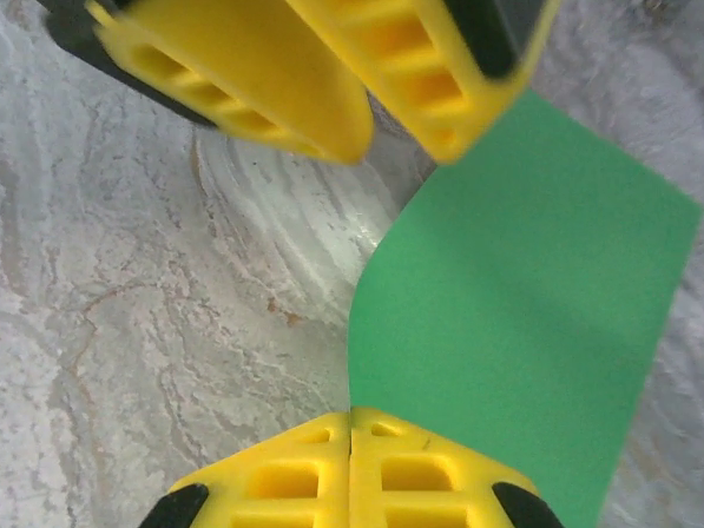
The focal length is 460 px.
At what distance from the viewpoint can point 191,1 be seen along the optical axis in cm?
7.9

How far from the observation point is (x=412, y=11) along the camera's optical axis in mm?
61

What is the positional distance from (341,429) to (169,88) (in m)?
0.074

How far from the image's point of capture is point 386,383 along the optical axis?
137 millimetres

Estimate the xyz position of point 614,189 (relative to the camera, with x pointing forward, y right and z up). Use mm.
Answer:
(190, 108, 31)

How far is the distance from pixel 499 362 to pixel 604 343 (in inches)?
1.65

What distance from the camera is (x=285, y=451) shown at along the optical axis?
0.073 meters

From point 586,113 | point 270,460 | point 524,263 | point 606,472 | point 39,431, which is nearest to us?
point 270,460

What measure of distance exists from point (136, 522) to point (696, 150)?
0.866 feet

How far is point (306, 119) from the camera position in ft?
0.333

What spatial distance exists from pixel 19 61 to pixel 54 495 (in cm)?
14.3

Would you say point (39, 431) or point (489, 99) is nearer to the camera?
point (489, 99)

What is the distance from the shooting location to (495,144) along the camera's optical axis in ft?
0.603

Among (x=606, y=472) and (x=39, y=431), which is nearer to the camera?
(x=39, y=431)

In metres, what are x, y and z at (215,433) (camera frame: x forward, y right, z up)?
(0.123, -0.037, -0.046)

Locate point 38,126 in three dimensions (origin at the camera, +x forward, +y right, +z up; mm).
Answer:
(149, -104, 46)

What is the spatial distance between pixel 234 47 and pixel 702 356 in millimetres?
185

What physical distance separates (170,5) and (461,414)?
0.124 meters

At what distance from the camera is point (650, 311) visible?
16.9cm

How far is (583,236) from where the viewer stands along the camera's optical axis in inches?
6.88

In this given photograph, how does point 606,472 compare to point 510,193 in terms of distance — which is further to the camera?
point 510,193

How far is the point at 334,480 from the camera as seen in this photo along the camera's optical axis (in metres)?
0.065

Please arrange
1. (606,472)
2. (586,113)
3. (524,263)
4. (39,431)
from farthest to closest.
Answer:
(586,113), (524,263), (606,472), (39,431)
